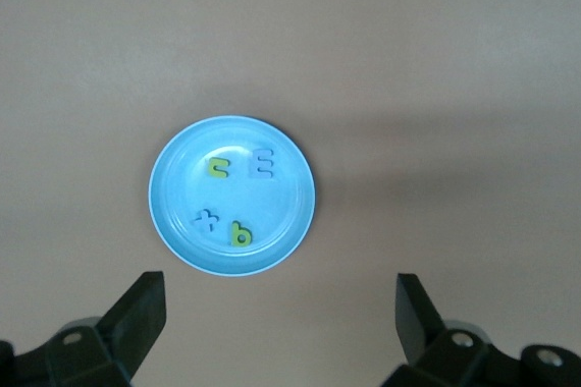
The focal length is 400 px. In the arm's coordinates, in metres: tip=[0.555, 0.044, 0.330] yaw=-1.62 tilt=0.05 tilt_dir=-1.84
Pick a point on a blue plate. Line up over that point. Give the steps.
Blue plate: at (280, 204)
Spot straight below the gripper: (283, 170)
Gap right in the picture ≈ -0.005 m
Gap up in the picture ≈ -0.043 m
Picture right, in the arm's axes = (cos(yaw), sin(yaw)) = (cos(-1.62), sin(-1.62)) = (-0.049, -0.999)
Picture up, in the arm's axes = (-sin(yaw), cos(yaw)) = (0.999, -0.049)
Move = gap right × picture right + gap up × picture up = -0.005 × (-0.049, -0.999) + (-0.043) × (0.999, -0.049) = (-0.043, 0.007) m
Goal = tip + move = (0.555, 0.044) + (-0.043, 0.007) = (0.512, 0.051) m
Length of the move = √((-0.043)² + 0.007²) = 0.044 m
Lined up to begin with (within 0.02 m)? 0.044 ≥ 0.02, so no
